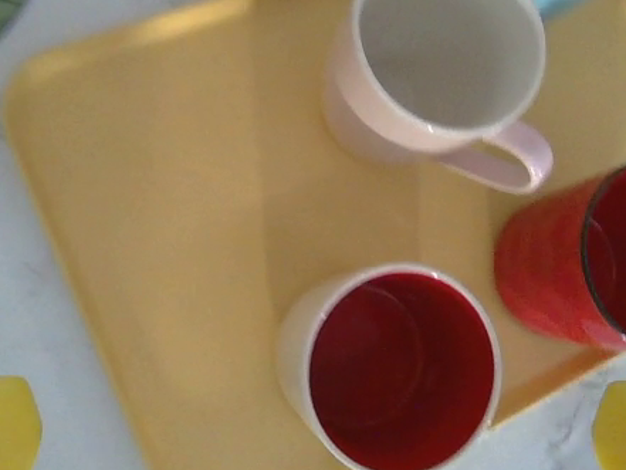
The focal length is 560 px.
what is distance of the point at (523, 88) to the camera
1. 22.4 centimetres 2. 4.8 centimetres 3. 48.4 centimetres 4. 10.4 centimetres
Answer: 1.
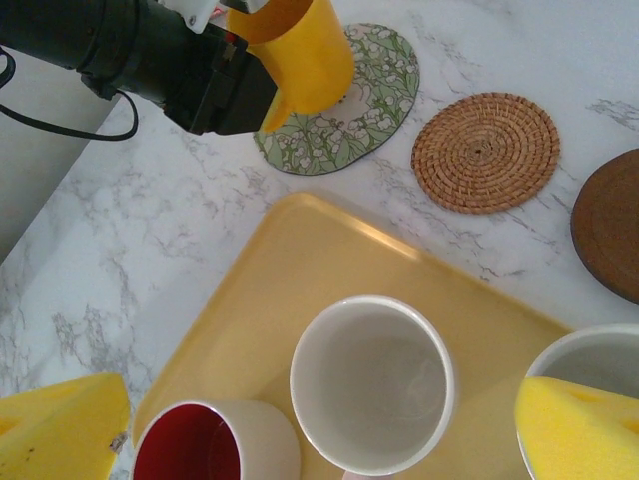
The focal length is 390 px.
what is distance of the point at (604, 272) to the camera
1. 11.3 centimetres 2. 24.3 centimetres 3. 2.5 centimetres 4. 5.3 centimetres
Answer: 2.
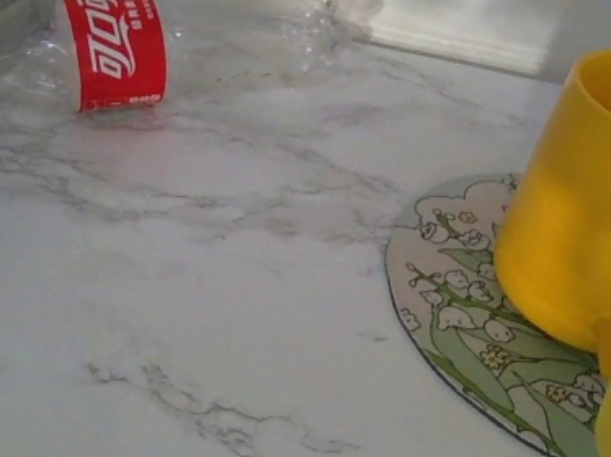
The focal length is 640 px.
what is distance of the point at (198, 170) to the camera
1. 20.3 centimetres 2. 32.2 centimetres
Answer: 2.
